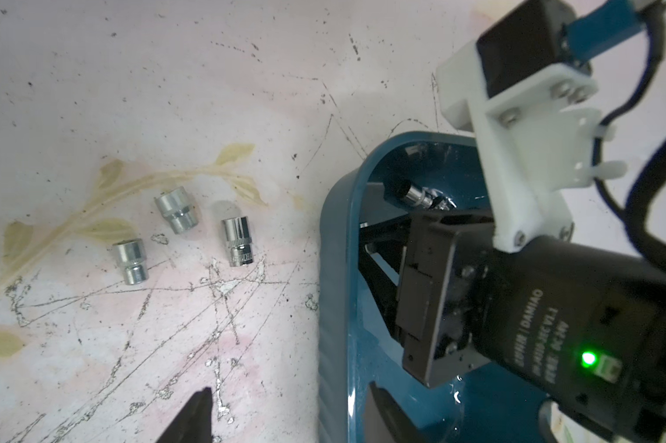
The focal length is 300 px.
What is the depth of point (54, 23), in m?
0.163
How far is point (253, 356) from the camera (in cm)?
20.4
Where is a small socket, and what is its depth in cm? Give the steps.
Pixel: (130, 255)
Opposite edges: (125, 240), (139, 282)
Size in the image = √((139 − 125)² + (282 − 240)²) = 44 px
Physical size ≈ 2.4 cm
Distance from the camera = focal length × physical size / size in the image = 300 × 2.4 / 44 = 16.4 cm
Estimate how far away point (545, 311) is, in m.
0.106
